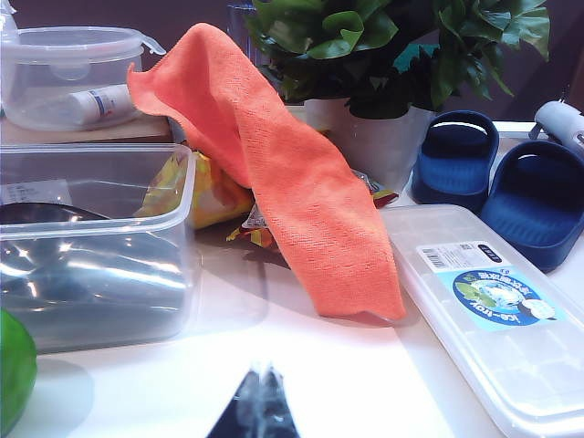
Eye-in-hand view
Is my hand nearer to the orange cloth at x=292, y=182 or to the potted plant at x=383, y=55?
The orange cloth.
Determine the left-right offset of the lidded ice tray at x=484, y=311 from the fingertips. No need to be exact.
Right 137 mm.
Approach-axis distance from fingertips to the lidded ice tray at x=484, y=311, please. No need to be exact.
~156 mm.
